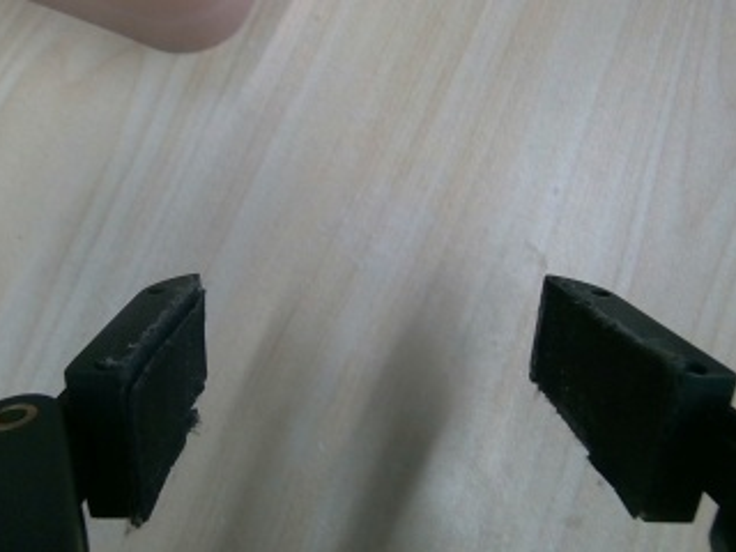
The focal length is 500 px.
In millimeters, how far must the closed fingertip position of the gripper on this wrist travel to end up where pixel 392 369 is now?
26

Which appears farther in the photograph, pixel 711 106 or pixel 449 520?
pixel 711 106

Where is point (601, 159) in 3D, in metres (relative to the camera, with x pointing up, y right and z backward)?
(0.033, 0.067, -0.149)

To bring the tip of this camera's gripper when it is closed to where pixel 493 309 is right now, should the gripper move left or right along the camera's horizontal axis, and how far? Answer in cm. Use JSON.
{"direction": "right", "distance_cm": 3.4}

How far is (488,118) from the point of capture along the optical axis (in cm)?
14.8

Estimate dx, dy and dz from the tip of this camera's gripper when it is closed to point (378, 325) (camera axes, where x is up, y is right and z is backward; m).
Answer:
(-0.006, 0.002, -0.021)

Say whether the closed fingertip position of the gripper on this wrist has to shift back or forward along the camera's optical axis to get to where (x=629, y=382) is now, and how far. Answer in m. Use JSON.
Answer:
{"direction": "back", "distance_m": 0.036}

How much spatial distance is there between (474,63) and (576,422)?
0.351ft

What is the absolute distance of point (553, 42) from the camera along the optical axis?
6.07 inches

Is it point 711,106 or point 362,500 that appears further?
point 711,106

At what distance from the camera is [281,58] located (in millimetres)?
144

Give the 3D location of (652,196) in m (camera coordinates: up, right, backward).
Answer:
(0.023, 0.081, -0.149)

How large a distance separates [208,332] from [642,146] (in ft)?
0.442

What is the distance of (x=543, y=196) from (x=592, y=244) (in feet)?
0.062

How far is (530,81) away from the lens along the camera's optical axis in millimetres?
151

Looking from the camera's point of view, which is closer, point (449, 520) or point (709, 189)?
point (449, 520)

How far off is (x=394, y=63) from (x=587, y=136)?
60 millimetres

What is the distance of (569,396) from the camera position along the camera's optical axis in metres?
0.092

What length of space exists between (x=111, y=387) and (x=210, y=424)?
0.069 metres

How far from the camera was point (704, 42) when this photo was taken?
16.0 cm

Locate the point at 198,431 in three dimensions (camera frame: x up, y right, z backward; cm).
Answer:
(-4.0, -4.4, -12.5)

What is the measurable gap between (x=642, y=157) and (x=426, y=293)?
7.6 cm

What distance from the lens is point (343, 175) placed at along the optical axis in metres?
0.140

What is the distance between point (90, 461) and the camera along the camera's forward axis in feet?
0.212

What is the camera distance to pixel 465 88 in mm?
148
